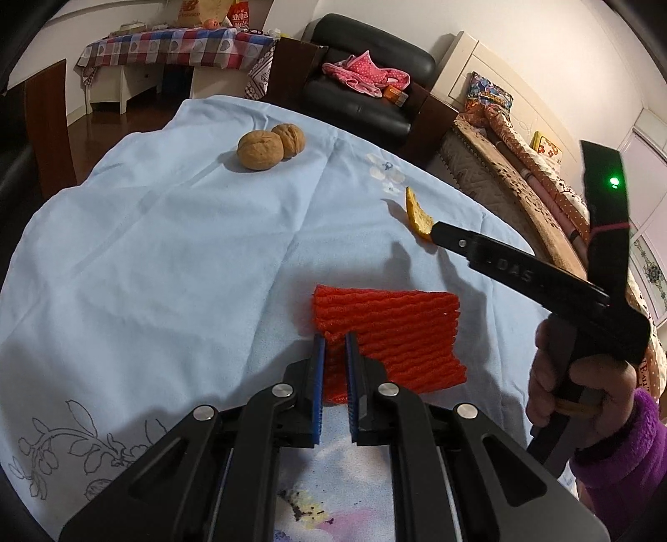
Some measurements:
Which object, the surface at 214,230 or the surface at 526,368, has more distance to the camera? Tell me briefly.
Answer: the surface at 526,368
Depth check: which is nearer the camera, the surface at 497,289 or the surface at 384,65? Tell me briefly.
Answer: The surface at 497,289 sits closer.
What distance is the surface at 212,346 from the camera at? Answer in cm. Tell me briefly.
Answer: Its depth is about 10.9 cm.
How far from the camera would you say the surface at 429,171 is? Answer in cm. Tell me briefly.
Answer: Roughly 121.1 cm.
